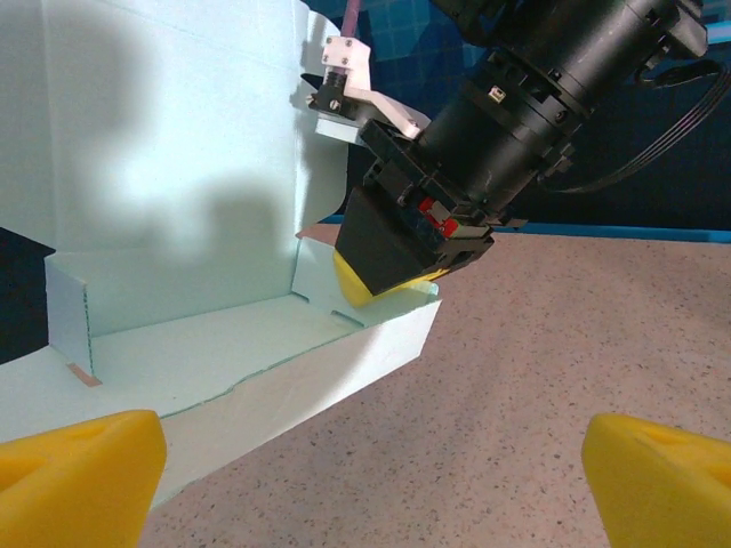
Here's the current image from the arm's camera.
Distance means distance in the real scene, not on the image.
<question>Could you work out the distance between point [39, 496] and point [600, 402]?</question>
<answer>Approximately 0.350 metres.</answer>
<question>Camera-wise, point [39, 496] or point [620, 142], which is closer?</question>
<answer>Point [39, 496].</answer>
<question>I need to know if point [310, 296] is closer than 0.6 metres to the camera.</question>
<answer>Yes.</answer>
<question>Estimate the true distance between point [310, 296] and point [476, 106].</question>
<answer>Approximately 0.155 metres.</answer>
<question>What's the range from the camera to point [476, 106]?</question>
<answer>Approximately 0.195 metres.</answer>
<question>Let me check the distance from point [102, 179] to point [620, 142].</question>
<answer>Approximately 0.551 metres.</answer>
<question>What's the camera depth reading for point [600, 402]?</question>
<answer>Approximately 0.327 metres.</answer>
